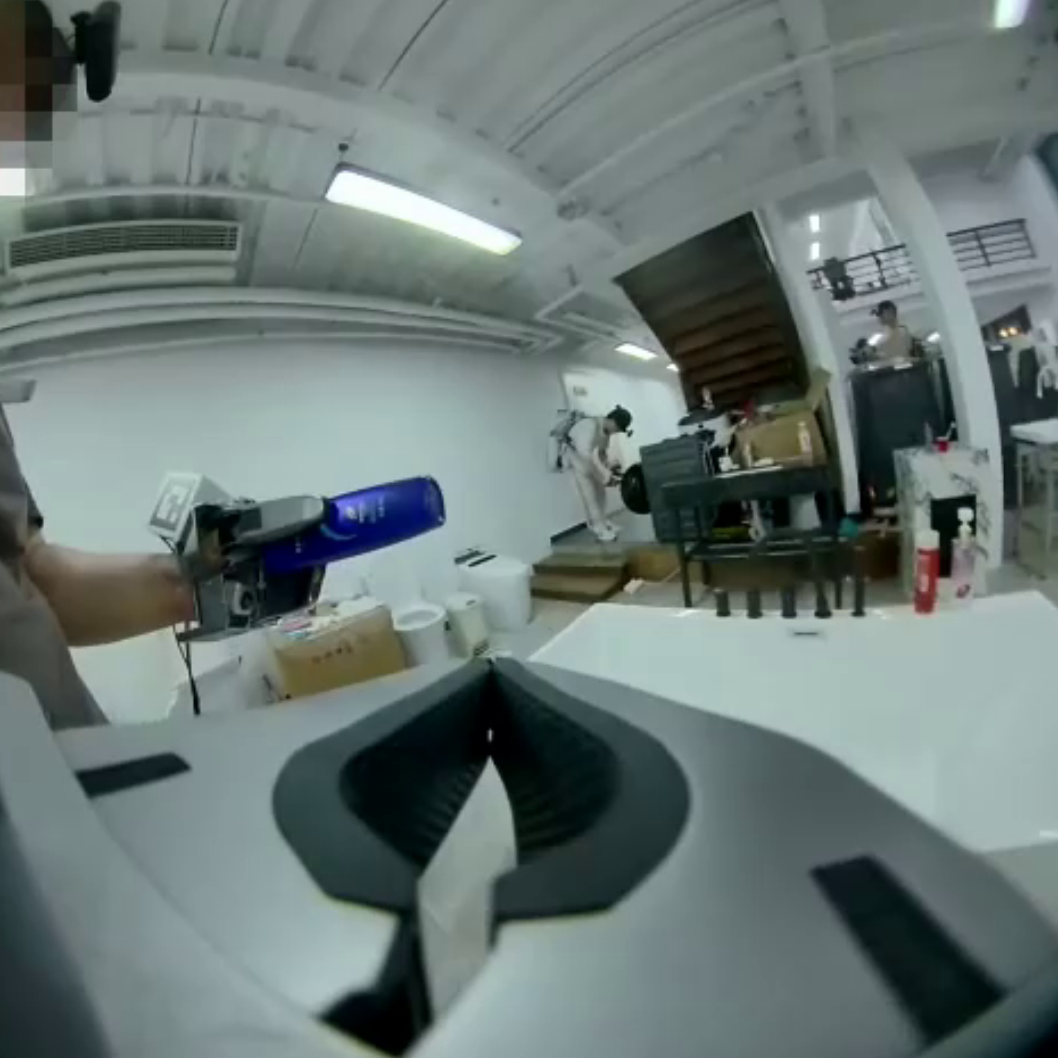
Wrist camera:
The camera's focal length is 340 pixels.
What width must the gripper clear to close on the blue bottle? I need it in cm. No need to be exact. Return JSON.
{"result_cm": 5}
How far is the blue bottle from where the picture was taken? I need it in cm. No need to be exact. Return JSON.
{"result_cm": 27}
